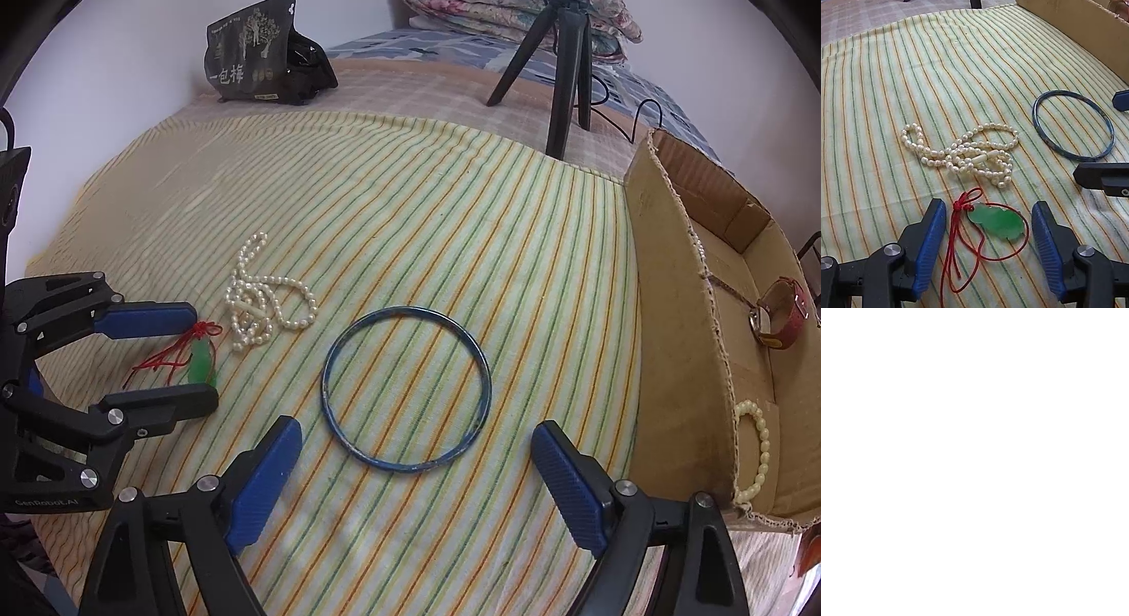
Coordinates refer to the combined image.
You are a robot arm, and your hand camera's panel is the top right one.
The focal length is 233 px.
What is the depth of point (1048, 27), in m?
0.27
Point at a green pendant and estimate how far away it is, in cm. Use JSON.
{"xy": [994, 218], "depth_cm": 12.1}
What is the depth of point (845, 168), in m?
0.13
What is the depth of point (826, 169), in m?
0.13
